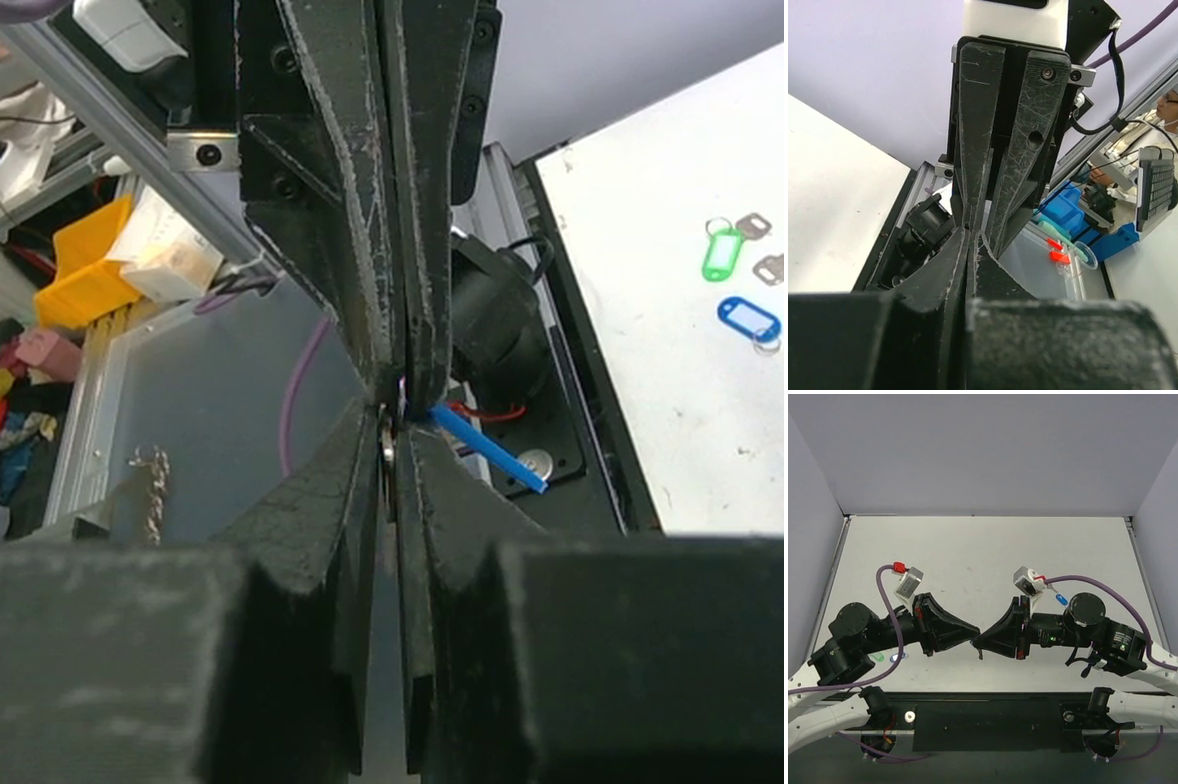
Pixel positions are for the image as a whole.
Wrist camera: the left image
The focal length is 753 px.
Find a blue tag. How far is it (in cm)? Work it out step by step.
Position in the image: (745, 322)
Edge pixels: (721, 301), (778, 338)
Apparent size = sqrt((778 - 721)**2 + (338 - 301)**2) = 68 px
True size ~ 4.9 cm
Depth = focal length * true size / apparent size = 753 * 4.9 / 68 = 54.3 cm
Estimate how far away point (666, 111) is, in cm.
69.8
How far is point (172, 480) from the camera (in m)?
0.75
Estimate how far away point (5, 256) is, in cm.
257.5
